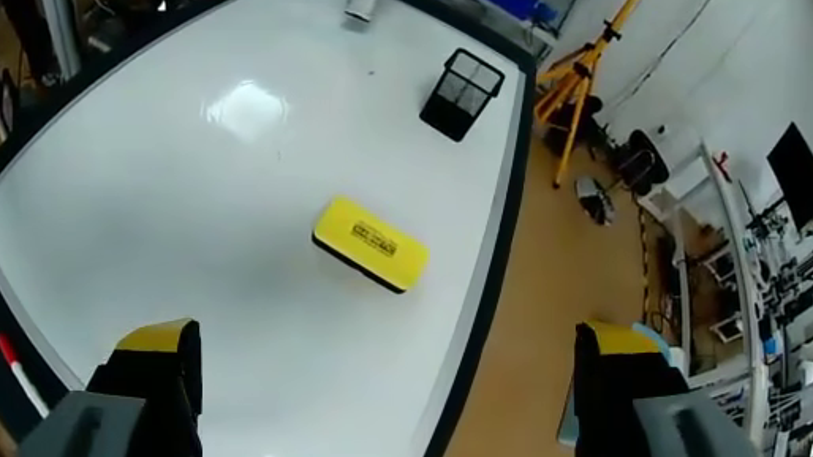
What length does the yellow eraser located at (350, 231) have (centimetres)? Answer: The length of the yellow eraser located at (350, 231) is about 10.6cm.
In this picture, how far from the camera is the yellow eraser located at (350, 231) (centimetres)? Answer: From the look of it, the yellow eraser located at (350, 231) is 31.2cm from the camera.
